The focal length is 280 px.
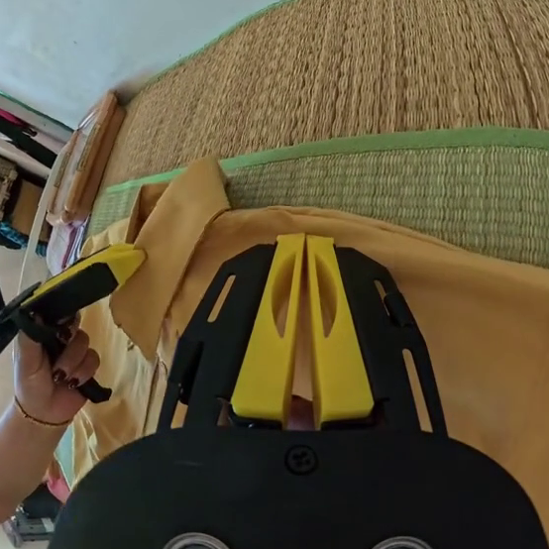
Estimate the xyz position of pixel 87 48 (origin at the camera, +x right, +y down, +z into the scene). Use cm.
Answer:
(-39.2, -43.1, 36.6)

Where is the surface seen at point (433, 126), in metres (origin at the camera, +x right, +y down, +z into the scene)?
(0.095, -0.088, 0.134)

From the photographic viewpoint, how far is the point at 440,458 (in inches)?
1.73

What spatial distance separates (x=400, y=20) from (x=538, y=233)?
200 millimetres

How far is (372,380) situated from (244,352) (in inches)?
1.35

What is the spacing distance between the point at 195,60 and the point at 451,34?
37.9cm

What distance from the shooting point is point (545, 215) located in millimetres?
92

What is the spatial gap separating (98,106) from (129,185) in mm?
386

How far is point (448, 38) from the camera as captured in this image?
0.126 meters

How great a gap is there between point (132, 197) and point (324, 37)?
32.0cm

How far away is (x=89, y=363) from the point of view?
0.215 meters

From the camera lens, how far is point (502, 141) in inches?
4.20

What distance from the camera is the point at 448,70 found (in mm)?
127

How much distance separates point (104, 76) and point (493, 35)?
2.271ft

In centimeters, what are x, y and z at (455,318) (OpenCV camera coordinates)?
(8.4, 2.3, 11.2)

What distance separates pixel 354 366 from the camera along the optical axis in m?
0.069

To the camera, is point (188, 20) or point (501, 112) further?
point (188, 20)

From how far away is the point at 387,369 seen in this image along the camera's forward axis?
67 mm

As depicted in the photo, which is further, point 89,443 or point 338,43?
point 89,443

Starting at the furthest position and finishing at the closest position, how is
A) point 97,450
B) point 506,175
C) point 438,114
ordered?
point 97,450, point 438,114, point 506,175

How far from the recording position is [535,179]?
3.77 inches

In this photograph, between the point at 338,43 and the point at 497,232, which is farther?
the point at 338,43

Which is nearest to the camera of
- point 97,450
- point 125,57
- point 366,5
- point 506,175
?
point 506,175
